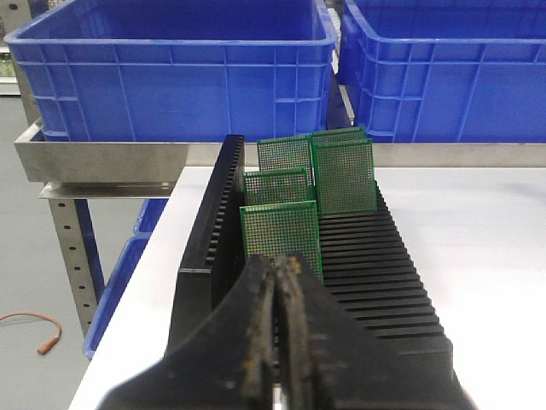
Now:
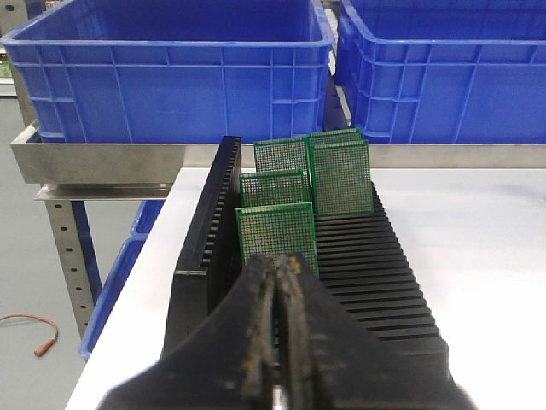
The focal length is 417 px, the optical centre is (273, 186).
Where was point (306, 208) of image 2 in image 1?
[310, 207]
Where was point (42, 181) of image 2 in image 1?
[45, 180]
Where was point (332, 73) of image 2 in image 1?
[335, 71]
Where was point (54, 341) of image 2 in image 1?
[57, 339]
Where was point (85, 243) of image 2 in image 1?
[88, 242]
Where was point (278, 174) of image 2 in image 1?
[281, 173]
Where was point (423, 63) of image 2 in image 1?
[427, 62]
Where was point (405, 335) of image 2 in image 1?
[409, 334]
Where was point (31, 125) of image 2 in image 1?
[34, 124]
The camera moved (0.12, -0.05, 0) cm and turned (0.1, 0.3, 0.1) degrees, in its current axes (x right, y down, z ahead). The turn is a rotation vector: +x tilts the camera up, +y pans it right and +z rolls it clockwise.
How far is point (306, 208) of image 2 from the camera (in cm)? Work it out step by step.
Same point in image 1: (310, 207)
Lens distortion: small
With the camera's turn undone = (310, 207) rotated by (-0.1, -0.3, -0.1) degrees = (308, 208)
Parallax in x = 308 - 306 = 2 px, too small to triangulate
Depth by eye ≈ 32.3 cm
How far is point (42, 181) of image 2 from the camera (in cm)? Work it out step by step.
Same point in image 1: (45, 180)
Lens distortion: small
With the camera's turn undone = (45, 180) rotated by (-0.1, -0.3, -0.1) degrees = (42, 181)
Parallax in x = 42 - 42 = 0 px, too small to triangulate
Depth by eye ≈ 63.7 cm
